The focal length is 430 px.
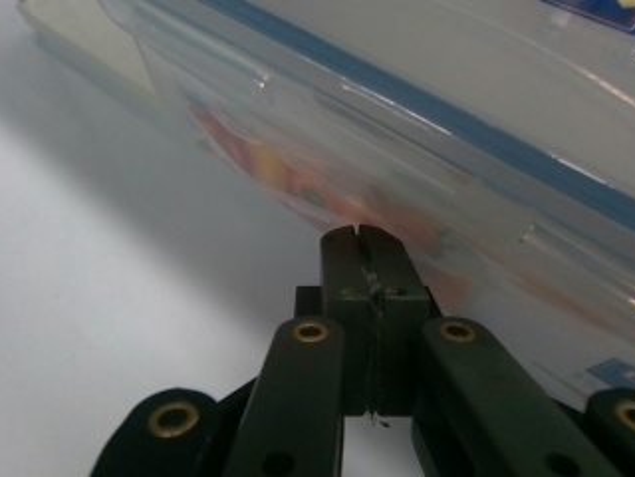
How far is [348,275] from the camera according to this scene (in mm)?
86

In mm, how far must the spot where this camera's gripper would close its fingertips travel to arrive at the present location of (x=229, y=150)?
81

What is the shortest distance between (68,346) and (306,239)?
0.270 feet

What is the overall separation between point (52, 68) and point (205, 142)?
0.087 metres

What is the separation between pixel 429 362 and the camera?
0.224 ft

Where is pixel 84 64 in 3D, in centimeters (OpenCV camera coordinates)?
(-10.5, -7.8, 19.4)

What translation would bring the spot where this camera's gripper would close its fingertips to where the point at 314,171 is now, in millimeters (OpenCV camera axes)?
(-11, -28, 30)

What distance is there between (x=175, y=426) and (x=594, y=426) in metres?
0.056

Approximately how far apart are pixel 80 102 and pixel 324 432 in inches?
7.33

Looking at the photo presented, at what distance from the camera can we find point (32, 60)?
0.197m

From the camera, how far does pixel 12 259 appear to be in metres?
0.147

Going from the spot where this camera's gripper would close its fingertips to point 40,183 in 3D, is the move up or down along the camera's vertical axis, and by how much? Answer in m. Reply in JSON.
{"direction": "up", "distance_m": 0.027}

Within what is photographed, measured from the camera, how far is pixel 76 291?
14.2 cm

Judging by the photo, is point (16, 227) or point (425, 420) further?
point (16, 227)

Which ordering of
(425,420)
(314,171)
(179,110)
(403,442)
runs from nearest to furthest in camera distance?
(425,420) → (403,442) → (314,171) → (179,110)

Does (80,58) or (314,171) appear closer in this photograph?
(314,171)

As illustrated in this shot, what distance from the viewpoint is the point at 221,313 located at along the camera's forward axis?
14.0 cm

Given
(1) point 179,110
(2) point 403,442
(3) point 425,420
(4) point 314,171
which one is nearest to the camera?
(3) point 425,420

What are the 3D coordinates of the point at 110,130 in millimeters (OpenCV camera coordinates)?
(-85, -44, 177)

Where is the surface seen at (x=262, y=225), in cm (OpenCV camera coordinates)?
(-2.0, -0.5, 15.6)

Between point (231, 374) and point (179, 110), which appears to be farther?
point (179, 110)

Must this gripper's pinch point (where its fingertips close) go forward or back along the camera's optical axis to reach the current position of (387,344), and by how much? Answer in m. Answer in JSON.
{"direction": "back", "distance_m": 0.035}

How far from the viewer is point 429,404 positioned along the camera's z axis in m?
0.073

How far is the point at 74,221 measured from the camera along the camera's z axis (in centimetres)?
15.5

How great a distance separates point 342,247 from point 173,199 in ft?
0.288

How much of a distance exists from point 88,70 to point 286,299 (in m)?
0.143

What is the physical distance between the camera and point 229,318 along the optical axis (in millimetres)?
139
